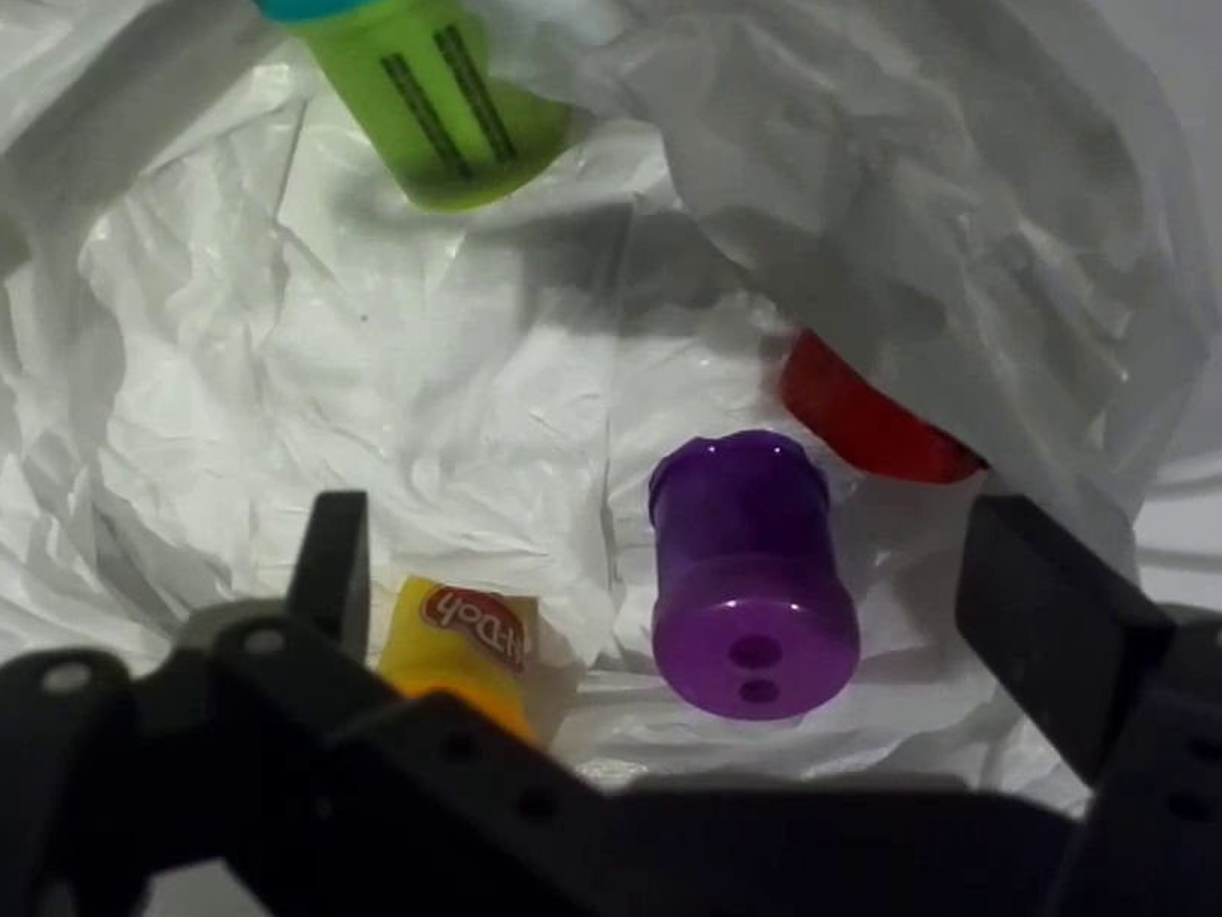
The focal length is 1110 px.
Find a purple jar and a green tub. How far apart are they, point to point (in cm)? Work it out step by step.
Purple jar: pixel (752, 584), depth ~ 24.4 cm
Green tub: pixel (434, 94), depth ~ 19.7 cm
Offset across the image ~ 11.8 cm
Depth offset = 24.4 - 19.7 = 4.7 cm
Distance = sqrt(offset across the image**2 + depth offset**2) = sqrt(11.8**2 + 4.7**2) = 12.7 cm
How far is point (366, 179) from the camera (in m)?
0.253
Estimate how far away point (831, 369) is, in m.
0.236
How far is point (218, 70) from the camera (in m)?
0.238
